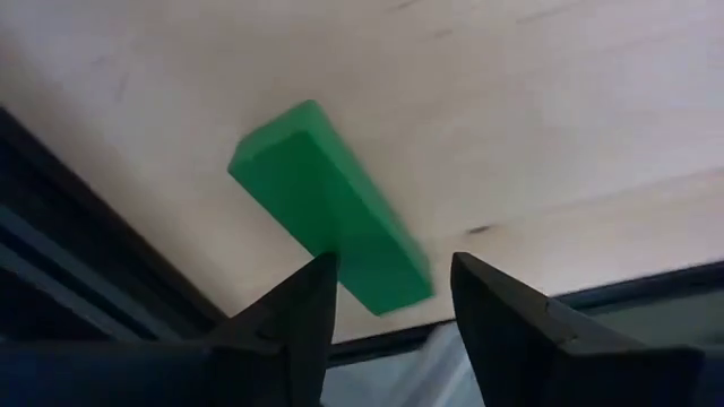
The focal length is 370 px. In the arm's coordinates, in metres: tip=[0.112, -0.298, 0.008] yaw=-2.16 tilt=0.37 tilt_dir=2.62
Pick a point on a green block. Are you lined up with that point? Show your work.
Green block: at (329, 208)
Spot straight below the gripper: (395, 247)
Offset right in the picture ≈ -0.020 m
Offset up in the picture ≈ 0.017 m
Picture right, in the arm's axes = (cos(yaw), sin(yaw)) = (cos(-2.16), sin(-2.16)) = (-0.556, -0.831)
Picture up, in the arm's axes = (-sin(yaw), cos(yaw)) = (0.831, -0.556)
Move = offset right · picture right + offset up · picture up = -0.020 · (-0.556, -0.831) + 0.017 · (0.831, -0.556) = (0.025, 0.007) m
Goal = tip + move = (0.112, -0.298) + (0.025, 0.007) = (0.137, -0.291) m
Length of the move = √(0.025² + 0.007²) = 0.026 m
Lined up (within 0.02 m)? 0.026 ≥ 0.02, so no
